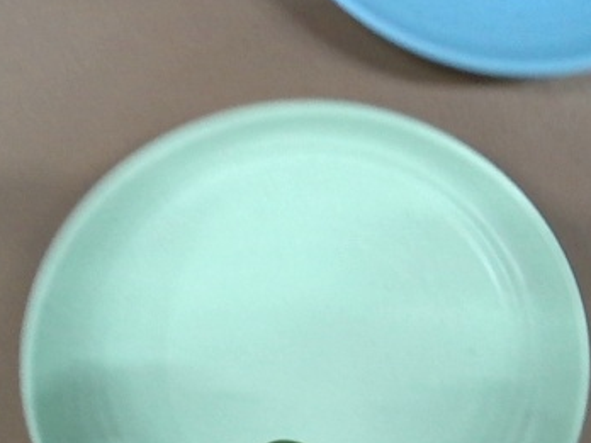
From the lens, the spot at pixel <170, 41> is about 233 mm away.
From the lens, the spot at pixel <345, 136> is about 222 mm away.
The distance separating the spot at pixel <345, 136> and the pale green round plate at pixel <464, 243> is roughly 58 mm.
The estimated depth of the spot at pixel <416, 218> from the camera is 235 mm.
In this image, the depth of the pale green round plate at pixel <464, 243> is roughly 236 mm.
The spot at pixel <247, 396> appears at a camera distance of 246 mm.
